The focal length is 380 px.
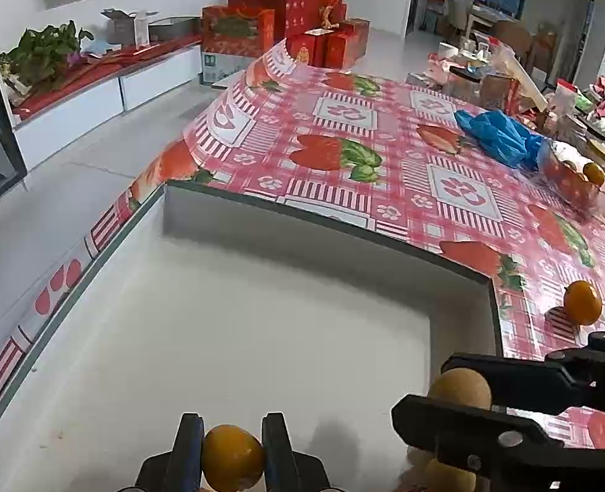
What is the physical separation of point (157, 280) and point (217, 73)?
2009 mm

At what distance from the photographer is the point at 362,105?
0.486 meters

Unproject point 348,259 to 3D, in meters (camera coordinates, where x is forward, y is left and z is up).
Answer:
(0.228, -0.028, -0.008)

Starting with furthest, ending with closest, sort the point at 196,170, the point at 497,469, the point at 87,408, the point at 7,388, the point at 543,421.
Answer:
the point at 196,170
the point at 543,421
the point at 87,408
the point at 7,388
the point at 497,469

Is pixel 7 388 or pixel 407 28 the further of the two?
pixel 407 28

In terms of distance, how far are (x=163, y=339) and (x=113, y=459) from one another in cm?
6.8

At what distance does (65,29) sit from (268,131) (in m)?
1.487

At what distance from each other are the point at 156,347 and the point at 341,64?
2.619 m

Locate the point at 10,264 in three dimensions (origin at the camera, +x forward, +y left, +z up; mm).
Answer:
(884, 841, -13)

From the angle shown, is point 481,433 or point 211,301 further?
point 211,301

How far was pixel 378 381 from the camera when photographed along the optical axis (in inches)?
7.31

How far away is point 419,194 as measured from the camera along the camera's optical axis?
1.089 ft

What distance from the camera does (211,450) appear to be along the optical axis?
96 mm

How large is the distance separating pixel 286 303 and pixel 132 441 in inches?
4.38

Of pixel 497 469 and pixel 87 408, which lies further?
pixel 87 408

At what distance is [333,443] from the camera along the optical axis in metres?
0.157

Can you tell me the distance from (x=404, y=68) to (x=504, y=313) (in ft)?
10.439

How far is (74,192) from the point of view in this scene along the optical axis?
1.158m

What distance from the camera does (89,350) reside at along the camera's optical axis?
0.164 meters

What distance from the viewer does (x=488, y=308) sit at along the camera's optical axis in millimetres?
205

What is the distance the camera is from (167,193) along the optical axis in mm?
225

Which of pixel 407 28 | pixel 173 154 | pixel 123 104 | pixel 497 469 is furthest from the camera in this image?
pixel 407 28

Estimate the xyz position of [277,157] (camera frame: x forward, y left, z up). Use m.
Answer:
(0.340, 0.020, 0.080)
